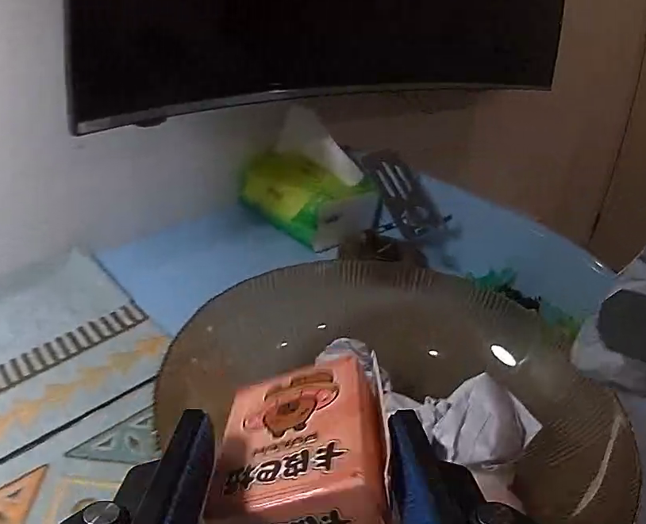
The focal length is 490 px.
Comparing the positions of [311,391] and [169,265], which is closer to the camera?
[311,391]

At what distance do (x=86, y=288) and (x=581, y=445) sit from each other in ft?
1.28

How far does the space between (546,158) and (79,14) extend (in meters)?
1.36

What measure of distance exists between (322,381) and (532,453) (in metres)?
0.20

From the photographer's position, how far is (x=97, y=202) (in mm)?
419

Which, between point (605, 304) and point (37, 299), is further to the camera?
point (37, 299)

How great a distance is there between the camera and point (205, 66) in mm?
330

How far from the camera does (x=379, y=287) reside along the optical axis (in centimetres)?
34.1

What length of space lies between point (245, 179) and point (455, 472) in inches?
19.26

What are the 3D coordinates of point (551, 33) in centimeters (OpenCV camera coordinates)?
(44.2, -44.5, 79.3)

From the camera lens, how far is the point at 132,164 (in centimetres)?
43.4

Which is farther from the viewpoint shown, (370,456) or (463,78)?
(463,78)

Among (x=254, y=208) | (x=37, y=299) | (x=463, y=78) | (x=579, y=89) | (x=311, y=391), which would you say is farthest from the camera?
(x=579, y=89)

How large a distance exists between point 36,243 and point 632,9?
2.15 meters

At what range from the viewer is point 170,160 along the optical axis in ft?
1.52

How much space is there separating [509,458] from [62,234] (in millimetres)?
401

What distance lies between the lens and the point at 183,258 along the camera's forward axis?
0.45 meters

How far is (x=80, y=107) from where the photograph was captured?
274 millimetres

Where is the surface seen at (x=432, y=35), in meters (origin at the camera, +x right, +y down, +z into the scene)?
(0.131, -0.267, 0.520)

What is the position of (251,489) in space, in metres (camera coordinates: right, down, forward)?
(-0.015, 0.047, 0.093)

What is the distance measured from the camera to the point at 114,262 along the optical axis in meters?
0.43

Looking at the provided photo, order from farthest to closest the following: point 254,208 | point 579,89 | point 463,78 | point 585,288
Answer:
point 579,89 → point 463,78 → point 254,208 → point 585,288

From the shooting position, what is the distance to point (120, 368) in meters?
0.32
